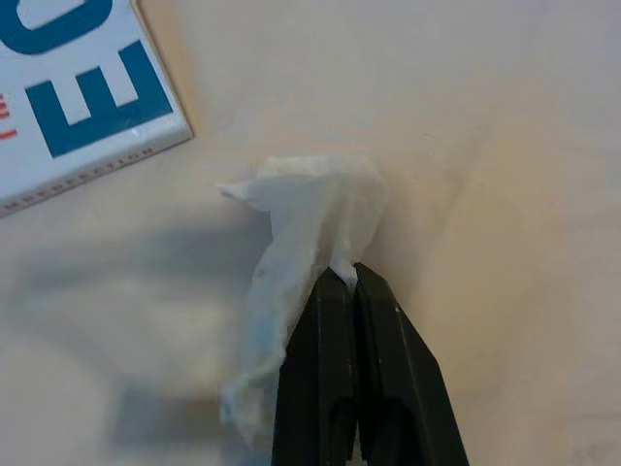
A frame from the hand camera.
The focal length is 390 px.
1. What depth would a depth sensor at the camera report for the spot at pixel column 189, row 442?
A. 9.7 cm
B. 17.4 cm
A
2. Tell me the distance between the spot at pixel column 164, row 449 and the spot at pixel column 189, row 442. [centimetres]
0.7 cm
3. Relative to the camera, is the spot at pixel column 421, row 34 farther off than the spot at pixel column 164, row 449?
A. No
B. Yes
B
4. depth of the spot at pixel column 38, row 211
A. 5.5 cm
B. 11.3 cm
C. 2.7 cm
B
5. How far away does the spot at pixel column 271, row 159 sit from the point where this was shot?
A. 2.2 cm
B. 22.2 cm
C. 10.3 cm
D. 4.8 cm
C
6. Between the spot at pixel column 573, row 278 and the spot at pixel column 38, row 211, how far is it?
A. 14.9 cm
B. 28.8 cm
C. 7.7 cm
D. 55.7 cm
A
